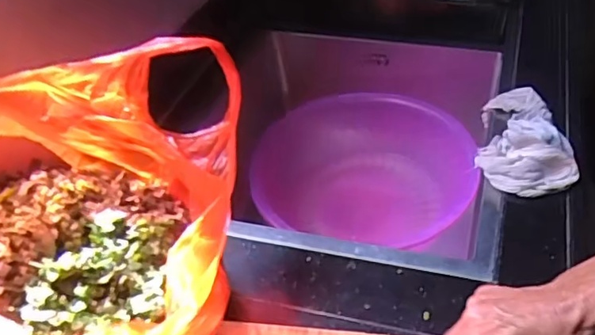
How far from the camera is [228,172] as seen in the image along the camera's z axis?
52.2cm

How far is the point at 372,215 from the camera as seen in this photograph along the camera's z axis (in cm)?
97.4

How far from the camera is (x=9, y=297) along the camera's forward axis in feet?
1.48

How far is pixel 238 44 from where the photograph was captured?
1.04m

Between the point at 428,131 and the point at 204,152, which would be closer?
the point at 204,152

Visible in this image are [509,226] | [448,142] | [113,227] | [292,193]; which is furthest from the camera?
[292,193]

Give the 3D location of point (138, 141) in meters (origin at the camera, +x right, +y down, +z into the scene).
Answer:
(-0.147, -0.025, 0.542)

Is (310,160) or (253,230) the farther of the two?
(310,160)

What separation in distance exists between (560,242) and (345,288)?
0.25m

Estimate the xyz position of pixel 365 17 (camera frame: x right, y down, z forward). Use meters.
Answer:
(0.129, -0.281, 1.015)

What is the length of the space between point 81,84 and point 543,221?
0.50 metres

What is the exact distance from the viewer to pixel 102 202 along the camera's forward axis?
1.733 ft

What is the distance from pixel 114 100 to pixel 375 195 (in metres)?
0.56

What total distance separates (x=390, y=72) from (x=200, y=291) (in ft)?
2.32

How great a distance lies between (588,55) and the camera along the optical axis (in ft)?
4.89

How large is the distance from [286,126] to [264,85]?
182 mm

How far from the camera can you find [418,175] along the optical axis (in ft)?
3.08

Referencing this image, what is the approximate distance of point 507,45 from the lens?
2.988ft

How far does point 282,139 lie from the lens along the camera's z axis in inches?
38.13

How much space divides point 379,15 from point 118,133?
0.63 metres

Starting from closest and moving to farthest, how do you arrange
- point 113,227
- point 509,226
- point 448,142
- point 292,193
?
point 113,227 < point 509,226 < point 448,142 < point 292,193

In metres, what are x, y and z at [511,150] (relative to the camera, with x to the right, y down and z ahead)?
(0.266, -0.021, 0.648)

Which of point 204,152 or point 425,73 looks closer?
point 204,152
